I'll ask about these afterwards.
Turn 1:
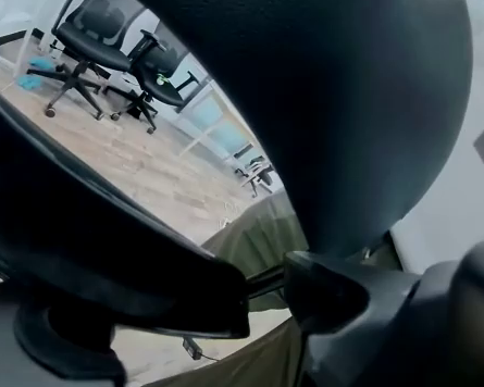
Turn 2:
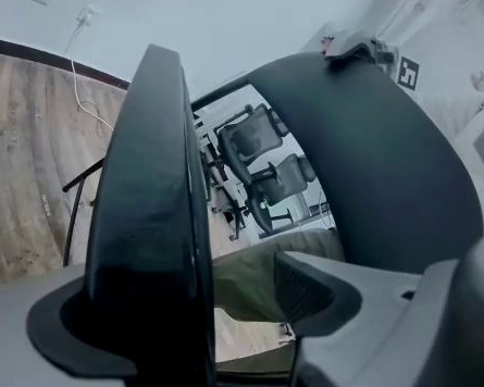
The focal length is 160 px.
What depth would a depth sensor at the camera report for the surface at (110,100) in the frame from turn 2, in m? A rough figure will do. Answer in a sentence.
The depth of the surface at (110,100) in the frame from turn 2 is 0.8 meters.
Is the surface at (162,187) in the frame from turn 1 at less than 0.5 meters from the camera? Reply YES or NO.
NO
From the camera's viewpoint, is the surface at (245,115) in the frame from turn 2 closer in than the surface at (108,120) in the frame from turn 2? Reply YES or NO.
NO
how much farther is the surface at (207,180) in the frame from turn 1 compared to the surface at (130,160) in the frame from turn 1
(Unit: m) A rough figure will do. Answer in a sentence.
The distance from the camera to the surface at (207,180) in the frame from turn 1 exceeds that to the surface at (130,160) in the frame from turn 1 by 1.0 meters.
